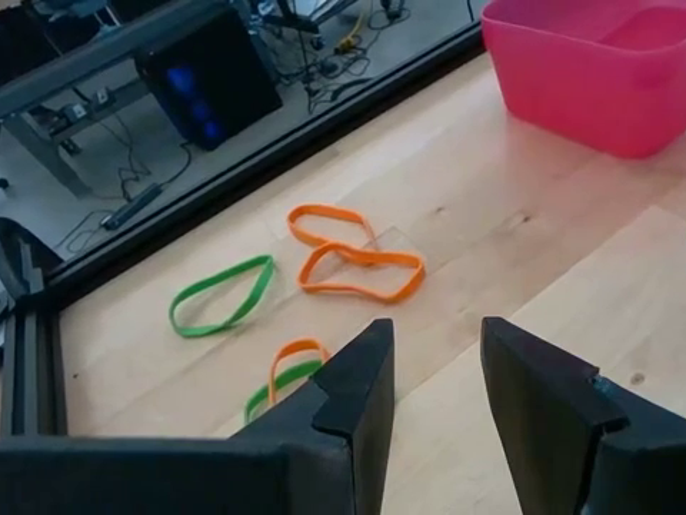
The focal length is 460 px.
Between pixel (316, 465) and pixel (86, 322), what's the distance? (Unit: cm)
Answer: 31.0
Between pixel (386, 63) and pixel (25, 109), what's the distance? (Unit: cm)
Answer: 165.9
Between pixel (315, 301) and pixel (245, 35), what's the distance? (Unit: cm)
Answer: 221.5
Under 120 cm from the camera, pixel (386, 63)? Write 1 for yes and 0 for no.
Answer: 0
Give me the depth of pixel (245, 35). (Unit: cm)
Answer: 216.6
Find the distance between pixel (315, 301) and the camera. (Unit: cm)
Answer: 25.4
